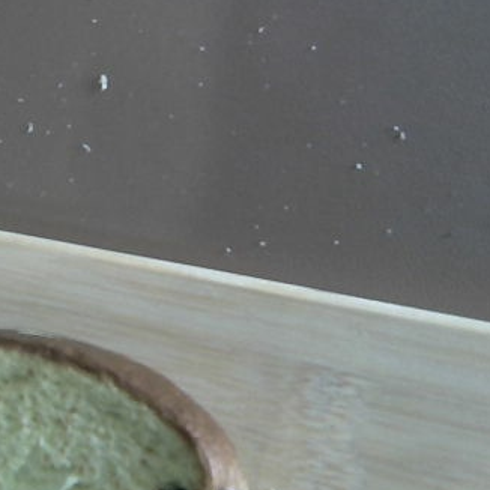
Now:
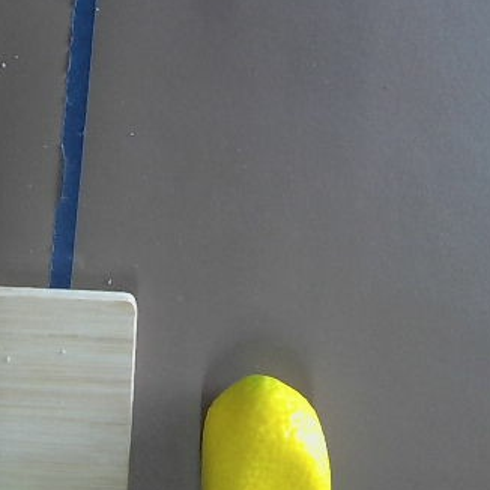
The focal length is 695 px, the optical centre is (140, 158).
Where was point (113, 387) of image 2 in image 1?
out of view
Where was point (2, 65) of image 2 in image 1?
out of view
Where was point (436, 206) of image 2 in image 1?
out of view
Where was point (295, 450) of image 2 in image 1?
out of view
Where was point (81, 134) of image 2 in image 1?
out of view
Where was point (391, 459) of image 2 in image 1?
out of view
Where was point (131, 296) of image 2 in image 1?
out of view
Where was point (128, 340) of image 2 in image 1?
out of view
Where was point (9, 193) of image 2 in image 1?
out of view
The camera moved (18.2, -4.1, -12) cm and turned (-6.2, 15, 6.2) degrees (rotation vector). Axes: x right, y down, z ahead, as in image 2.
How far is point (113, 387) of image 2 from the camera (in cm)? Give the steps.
In image 1: out of view, so can't triangulate
Depth ~ 31.4 cm
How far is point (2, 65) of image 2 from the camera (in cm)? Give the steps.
In image 1: out of view, so can't triangulate
Depth ~ 31.8 cm
